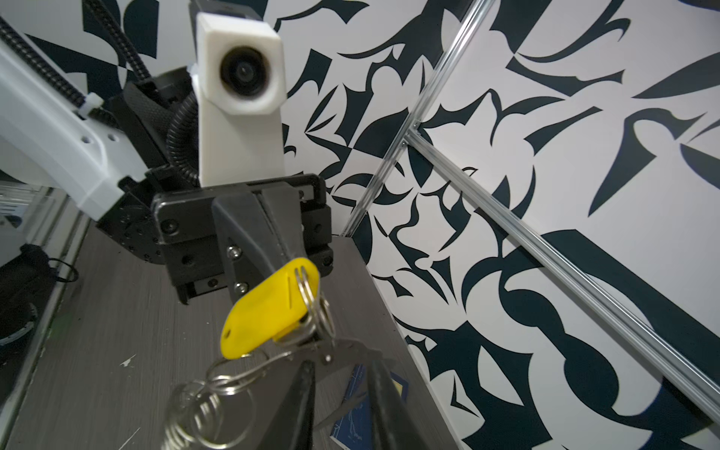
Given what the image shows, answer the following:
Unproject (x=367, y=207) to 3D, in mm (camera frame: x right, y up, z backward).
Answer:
(86, 71, -941)

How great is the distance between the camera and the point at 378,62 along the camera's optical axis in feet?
2.110

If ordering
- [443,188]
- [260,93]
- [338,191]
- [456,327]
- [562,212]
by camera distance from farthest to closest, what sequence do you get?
[338,191], [443,188], [456,327], [562,212], [260,93]

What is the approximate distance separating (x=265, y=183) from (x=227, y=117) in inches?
1.71

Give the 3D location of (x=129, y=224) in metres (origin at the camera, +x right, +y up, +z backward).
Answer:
(-0.187, 0.003, -0.220)

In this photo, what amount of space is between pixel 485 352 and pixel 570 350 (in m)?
0.157

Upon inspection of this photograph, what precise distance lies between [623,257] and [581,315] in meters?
0.113

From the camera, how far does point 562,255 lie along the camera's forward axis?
0.462 m

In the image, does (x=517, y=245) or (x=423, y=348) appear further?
(x=423, y=348)

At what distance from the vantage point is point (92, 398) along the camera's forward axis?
1.173 feet

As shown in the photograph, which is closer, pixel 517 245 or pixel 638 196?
pixel 638 196

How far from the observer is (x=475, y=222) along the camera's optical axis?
61.6cm

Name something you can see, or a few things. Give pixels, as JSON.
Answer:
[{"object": "keyring", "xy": [272, 359]}, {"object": "keys", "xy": [265, 312]}]

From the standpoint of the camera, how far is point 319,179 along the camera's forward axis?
17.5cm

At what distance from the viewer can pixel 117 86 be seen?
1.602 feet

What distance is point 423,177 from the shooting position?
0.755 m

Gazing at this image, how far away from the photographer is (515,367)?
521 mm

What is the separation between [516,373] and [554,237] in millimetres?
272
